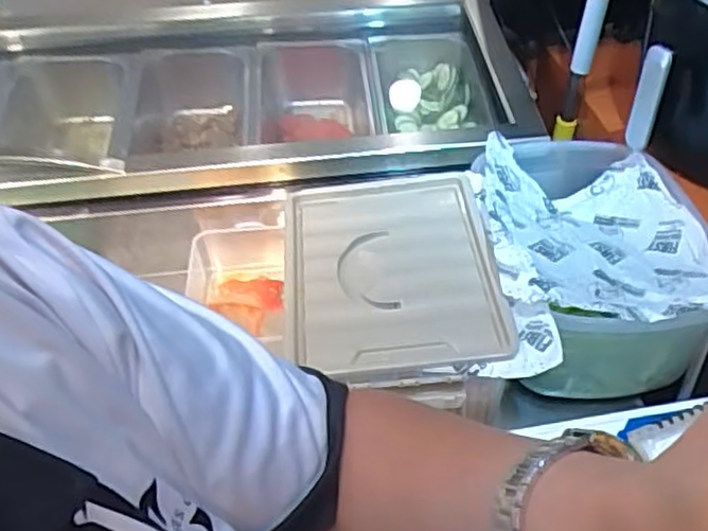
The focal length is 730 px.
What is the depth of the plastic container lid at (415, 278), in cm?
79.1
